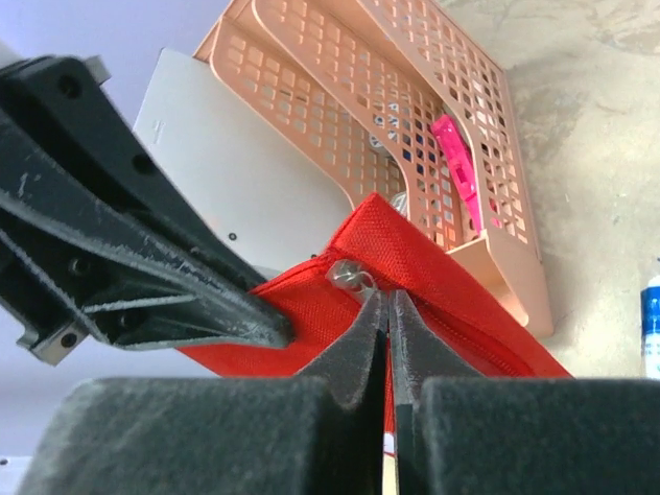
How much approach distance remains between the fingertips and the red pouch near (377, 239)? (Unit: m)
0.01 m ahead.

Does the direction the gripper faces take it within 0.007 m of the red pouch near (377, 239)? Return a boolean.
False

